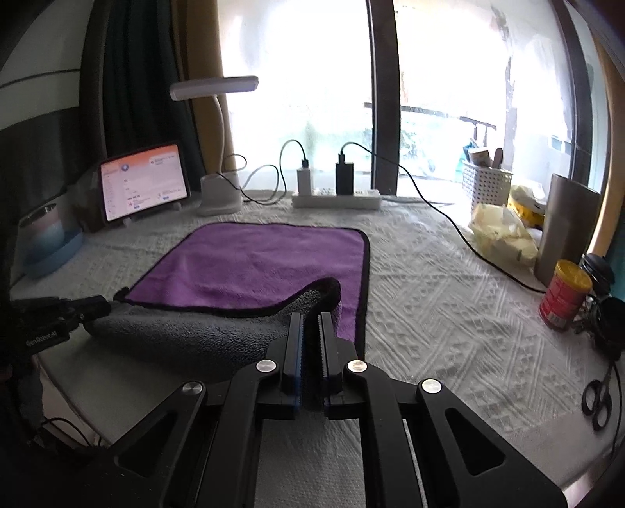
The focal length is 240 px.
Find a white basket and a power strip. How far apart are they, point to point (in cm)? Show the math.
White basket: pixel (487, 186), depth: about 37.9 cm
Power strip: pixel (324, 198), depth: about 49.5 cm
Gap in the image plane: about 33.3 cm
Depth gap = 49.5 - 37.9 = 11.6 cm
Total distance = sqrt(gap in the image plane^2 + depth gap^2) = sqrt(33.3^2 + 11.6^2) = 35.3 cm
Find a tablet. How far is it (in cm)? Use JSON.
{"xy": [141, 180], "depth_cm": 48.5}
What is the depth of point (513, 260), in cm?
24.9
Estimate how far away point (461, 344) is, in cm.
17.4
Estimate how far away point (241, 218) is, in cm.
46.7
